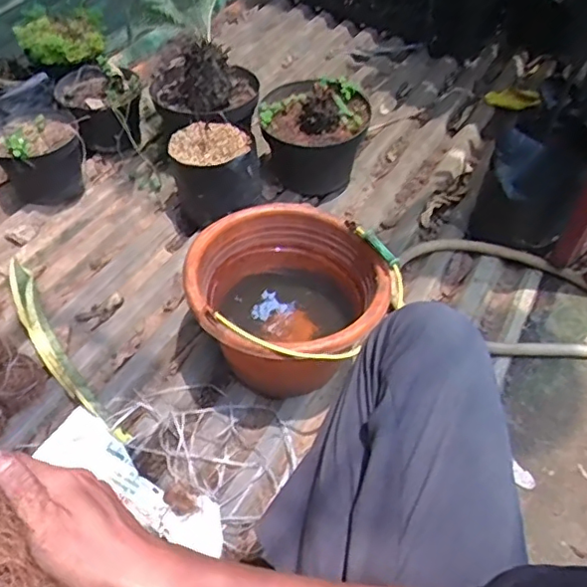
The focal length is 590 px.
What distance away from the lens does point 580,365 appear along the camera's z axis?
93.9 centimetres

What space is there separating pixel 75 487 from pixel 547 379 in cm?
75.1

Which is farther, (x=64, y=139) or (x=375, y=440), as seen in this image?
(x=64, y=139)

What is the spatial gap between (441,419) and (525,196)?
0.680m

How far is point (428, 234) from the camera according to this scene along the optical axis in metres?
1.165

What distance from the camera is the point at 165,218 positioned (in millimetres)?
1154

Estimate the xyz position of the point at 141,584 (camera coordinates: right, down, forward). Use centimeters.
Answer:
(-9.5, 18.3, 37.2)

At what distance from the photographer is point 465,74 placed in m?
1.601

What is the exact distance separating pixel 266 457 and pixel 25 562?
482 mm

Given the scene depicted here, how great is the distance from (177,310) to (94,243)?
239 mm

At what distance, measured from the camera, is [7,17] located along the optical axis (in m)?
1.759

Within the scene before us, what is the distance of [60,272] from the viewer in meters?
1.032

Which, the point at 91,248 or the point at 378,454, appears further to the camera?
the point at 91,248

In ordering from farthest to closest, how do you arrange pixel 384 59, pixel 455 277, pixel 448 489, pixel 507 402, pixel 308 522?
pixel 384 59 → pixel 455 277 → pixel 507 402 → pixel 308 522 → pixel 448 489

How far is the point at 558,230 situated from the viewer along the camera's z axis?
1069mm

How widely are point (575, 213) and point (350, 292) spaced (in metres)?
0.454

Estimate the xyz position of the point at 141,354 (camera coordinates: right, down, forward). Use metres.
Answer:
(-0.241, 0.097, 0.940)

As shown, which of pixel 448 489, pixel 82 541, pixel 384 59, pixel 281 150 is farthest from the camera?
pixel 384 59

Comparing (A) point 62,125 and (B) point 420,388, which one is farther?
(A) point 62,125

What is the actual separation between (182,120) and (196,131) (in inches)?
3.14

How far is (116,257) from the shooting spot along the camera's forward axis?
1097 mm

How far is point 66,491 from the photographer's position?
386mm

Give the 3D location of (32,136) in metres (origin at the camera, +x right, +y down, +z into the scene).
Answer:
(-0.504, -0.303, 1.143)
